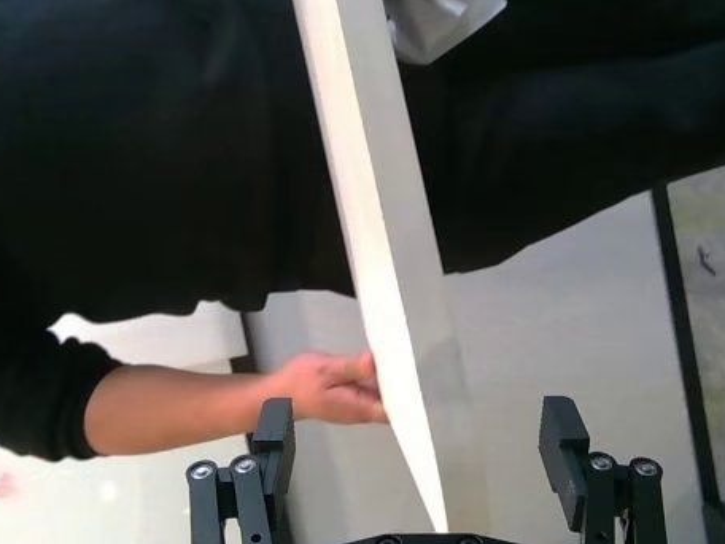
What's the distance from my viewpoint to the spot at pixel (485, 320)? The depth is 1392mm.
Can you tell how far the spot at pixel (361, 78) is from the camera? I'd say 198mm.
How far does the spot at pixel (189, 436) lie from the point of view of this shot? Approximately 577mm.
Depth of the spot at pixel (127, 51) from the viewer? Somewhere near 546mm.
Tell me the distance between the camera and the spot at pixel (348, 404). Depth: 541mm.
